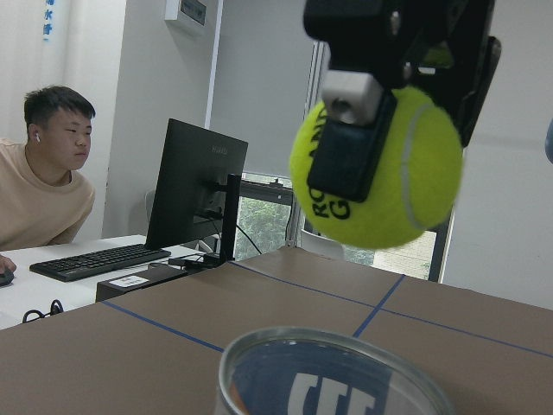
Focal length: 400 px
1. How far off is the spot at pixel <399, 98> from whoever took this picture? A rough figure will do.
about 133 mm
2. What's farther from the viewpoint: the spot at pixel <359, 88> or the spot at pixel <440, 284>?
the spot at pixel <440, 284>
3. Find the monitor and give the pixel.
<192, 185>
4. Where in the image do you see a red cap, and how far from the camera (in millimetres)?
can't see any red cap
